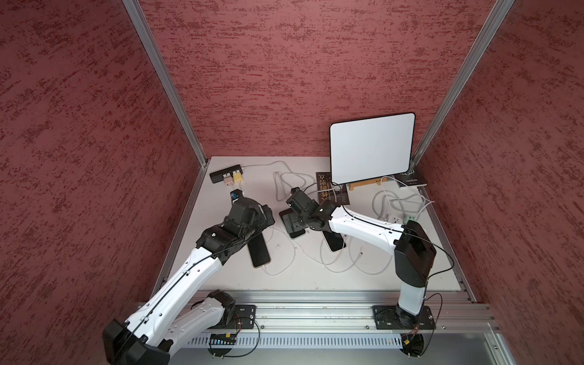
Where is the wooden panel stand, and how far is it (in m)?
(352, 186), 1.082 m
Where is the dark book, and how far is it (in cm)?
(325, 187), 109.8 cm
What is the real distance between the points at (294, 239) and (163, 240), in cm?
54.1
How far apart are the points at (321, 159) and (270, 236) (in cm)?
53.9
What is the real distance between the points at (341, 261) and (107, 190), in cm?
82.3
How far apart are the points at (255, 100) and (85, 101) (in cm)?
57.0
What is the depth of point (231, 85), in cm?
93.3
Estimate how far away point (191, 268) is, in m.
0.464
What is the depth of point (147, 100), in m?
0.813
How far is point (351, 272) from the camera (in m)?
0.857
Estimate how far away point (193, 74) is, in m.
0.903
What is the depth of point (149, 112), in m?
0.823
